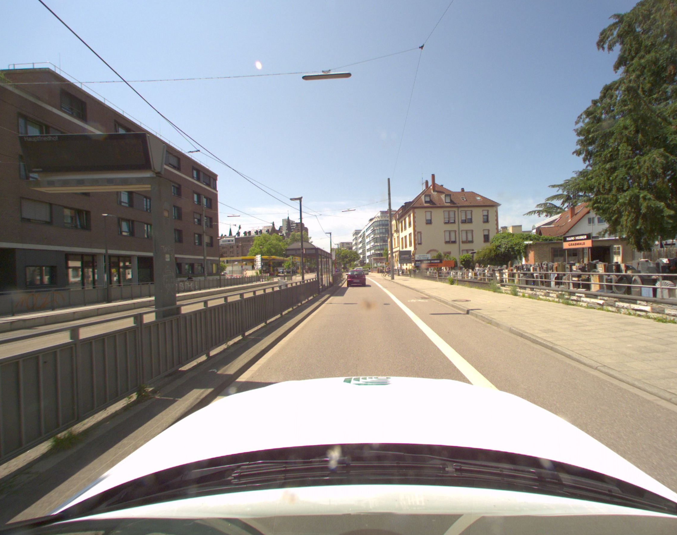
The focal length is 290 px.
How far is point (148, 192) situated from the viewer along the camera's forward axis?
172 inches

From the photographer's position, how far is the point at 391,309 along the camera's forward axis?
10815 millimetres

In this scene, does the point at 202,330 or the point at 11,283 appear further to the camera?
the point at 11,283

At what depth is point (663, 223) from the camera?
784 centimetres

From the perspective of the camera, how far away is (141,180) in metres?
4.21

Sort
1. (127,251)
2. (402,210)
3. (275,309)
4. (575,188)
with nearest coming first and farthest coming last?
(275,309) → (575,188) → (127,251) → (402,210)

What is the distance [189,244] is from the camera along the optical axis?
41.0 m

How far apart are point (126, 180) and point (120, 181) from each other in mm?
88

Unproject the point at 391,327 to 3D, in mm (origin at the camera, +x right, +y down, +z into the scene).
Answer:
(1438, 1560, 7596)

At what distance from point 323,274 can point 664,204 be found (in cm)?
1555

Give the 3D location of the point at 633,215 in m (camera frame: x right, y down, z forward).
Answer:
(9.34, -1.62, 8.37)

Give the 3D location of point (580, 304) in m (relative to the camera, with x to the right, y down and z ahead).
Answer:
(7.34, 1.09, 8.17)

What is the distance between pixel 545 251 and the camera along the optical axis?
1134 inches

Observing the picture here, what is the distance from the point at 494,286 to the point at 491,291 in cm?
64

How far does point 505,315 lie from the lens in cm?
800

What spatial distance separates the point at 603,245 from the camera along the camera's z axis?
1057 inches

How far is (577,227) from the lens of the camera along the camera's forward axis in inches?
1682

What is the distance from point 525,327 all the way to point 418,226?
4313 cm

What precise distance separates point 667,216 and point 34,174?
14.2 m

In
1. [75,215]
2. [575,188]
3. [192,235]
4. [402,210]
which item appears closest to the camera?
[575,188]

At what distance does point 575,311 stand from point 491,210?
45897 mm

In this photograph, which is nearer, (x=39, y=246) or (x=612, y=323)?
(x=612, y=323)

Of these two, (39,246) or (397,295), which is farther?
(39,246)
